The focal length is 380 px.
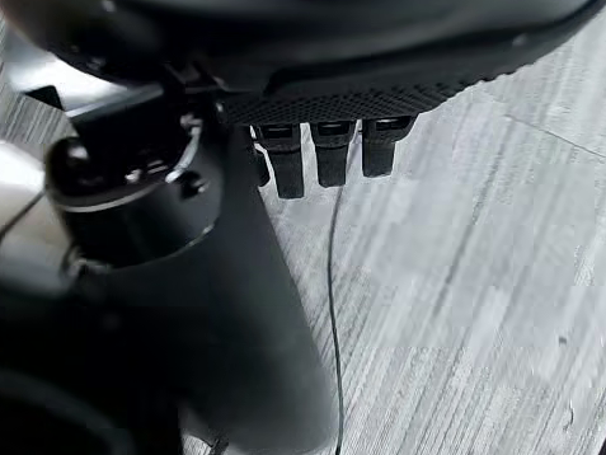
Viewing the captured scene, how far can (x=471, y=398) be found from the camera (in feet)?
1.876

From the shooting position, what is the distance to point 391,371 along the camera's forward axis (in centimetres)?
56.5

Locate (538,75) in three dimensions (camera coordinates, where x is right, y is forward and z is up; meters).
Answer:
(0.354, 0.588, 0.230)

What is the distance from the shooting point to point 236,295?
0.082 m

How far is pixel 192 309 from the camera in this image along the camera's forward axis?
80 mm

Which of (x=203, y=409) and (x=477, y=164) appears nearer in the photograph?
(x=203, y=409)

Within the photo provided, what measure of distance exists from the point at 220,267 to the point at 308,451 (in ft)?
0.256

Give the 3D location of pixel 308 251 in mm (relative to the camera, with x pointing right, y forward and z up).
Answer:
(7, 561, -34)

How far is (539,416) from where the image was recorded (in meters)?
0.578

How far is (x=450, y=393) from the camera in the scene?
570 millimetres

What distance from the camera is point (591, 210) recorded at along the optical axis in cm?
58.7

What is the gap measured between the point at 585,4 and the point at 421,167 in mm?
540

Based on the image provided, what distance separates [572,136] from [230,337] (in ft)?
2.211

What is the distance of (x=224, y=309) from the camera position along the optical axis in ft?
0.268

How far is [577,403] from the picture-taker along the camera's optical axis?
0.582 m

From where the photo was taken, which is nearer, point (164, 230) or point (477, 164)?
point (164, 230)

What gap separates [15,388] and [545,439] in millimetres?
703

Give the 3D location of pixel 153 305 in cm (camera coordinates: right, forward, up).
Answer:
(-3.1, 7.7, -1.6)

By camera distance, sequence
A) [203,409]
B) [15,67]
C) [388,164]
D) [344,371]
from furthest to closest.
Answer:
[344,371] → [388,164] → [203,409] → [15,67]

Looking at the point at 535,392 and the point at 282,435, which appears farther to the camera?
the point at 535,392

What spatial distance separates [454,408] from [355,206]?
32.4cm

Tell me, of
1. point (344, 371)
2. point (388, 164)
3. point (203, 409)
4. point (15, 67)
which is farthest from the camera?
point (344, 371)
